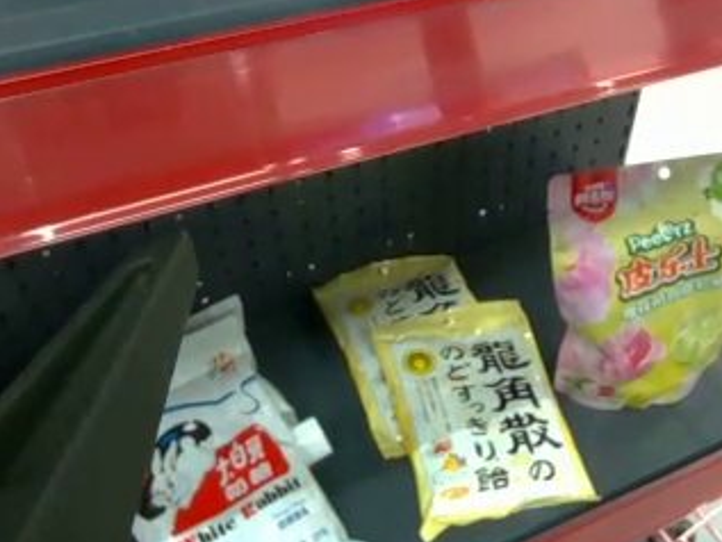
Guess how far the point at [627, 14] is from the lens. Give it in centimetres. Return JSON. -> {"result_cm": 22.2}
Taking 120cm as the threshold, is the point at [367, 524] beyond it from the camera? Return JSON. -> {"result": false}
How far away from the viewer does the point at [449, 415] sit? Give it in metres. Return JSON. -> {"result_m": 0.561}
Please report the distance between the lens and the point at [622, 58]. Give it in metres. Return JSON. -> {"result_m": 0.227}
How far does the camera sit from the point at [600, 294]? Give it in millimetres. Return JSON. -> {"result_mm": 520}
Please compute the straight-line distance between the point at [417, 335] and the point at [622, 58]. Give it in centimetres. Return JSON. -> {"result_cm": 41.2}
